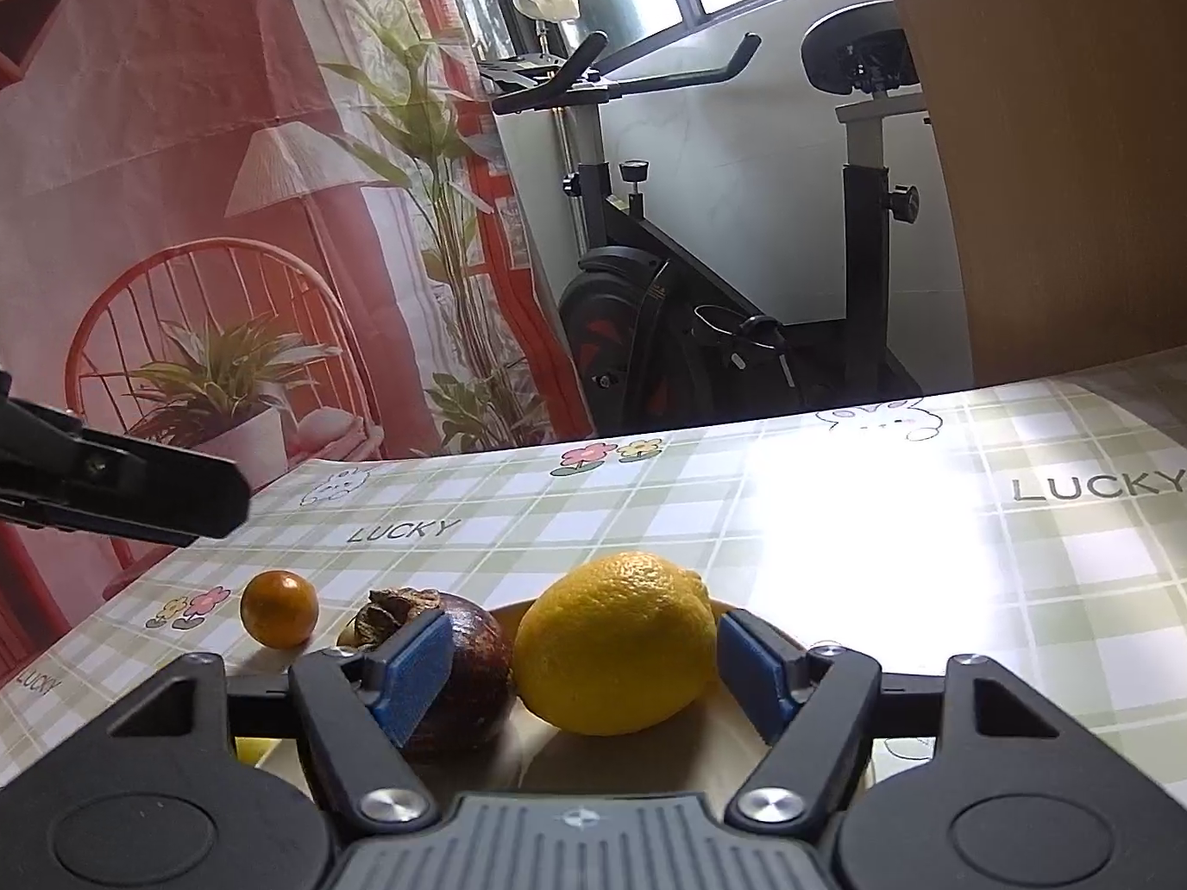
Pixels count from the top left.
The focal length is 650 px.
If a pointer landed on the small orange fruit near 280,610 when it was meant for the lemon near 617,644, which direction would correct it, right or left?
right
Once the photo is flipped top to bottom, which side of the frame holds the small orange fruit near 280,610, right or left?
left
Moving at the same steady speed straight from the camera, which could the gripper reach first, the small orange fruit near 280,610 or the lemon near 617,644?
the lemon
